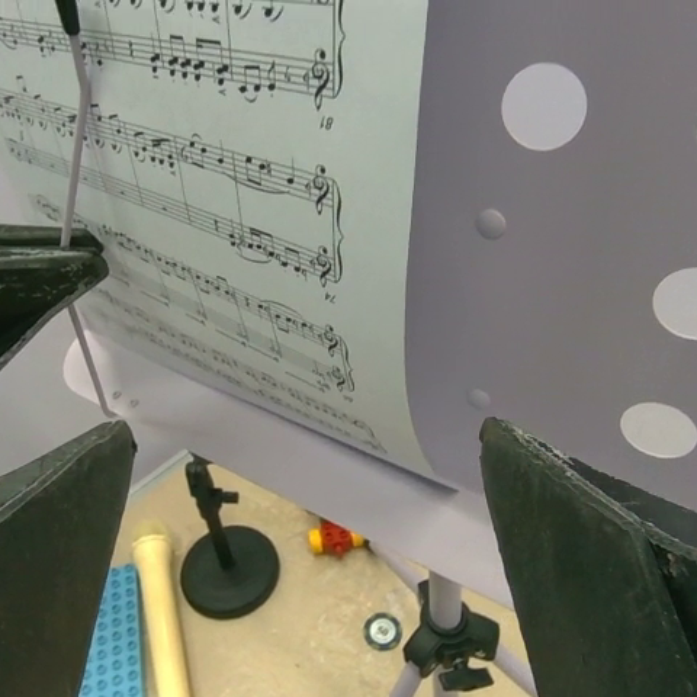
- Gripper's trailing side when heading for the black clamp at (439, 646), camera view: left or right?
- left
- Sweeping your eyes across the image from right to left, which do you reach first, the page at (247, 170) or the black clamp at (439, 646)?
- the black clamp
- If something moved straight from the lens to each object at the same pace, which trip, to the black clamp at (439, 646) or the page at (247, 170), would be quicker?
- the page
